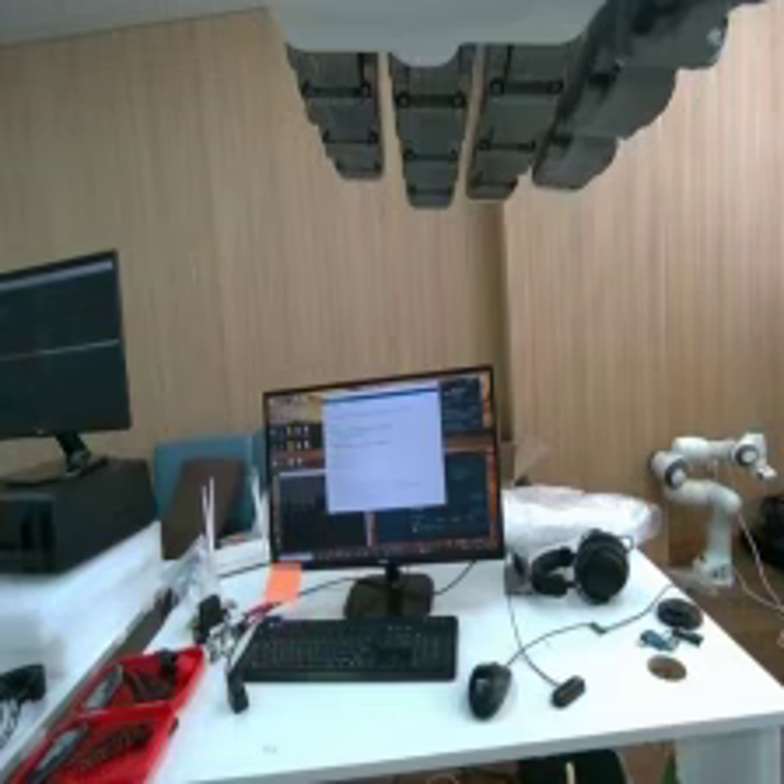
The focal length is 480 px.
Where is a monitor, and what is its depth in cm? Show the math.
Pixel: (390, 474)
Endpoints: (272, 500), (499, 488)
Size in the image = √((499 - 272)² + (500 - 488)²) = 227 px
Physical size ≈ 52.2 cm
Distance = focal length · physical size / size in the image = 480 · 52.2 / 227 = 110.4 cm
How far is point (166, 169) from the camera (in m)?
2.721
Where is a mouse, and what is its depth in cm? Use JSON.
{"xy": [488, 687], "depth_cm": 77.6}
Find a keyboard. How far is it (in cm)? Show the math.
Pixel: (358, 649)
Endpoints: (246, 649), (456, 649)
Size in the image = 456 - 246 = 210 px
Physical size ≈ 43.0 cm
Distance = focal length · physical size / size in the image = 480 · 43.0 / 210 = 98.3 cm
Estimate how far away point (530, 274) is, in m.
2.468
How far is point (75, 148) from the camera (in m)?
2.730
